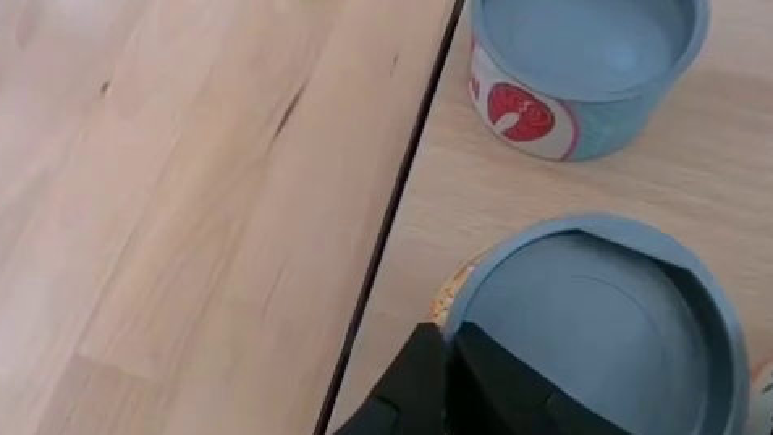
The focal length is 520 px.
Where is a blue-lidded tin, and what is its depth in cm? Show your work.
Position in the image: (587, 39)
Endpoints: (471, 67), (686, 67)
Span in the image = 686 - 471 = 215 px
Actual span ≈ 5.9 cm
Distance from the camera = focal length × actual span / span in the image = 520 × 5.9 / 215 = 14.3 cm
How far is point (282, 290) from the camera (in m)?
0.201
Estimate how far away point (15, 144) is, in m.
0.228
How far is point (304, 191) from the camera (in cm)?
21.2
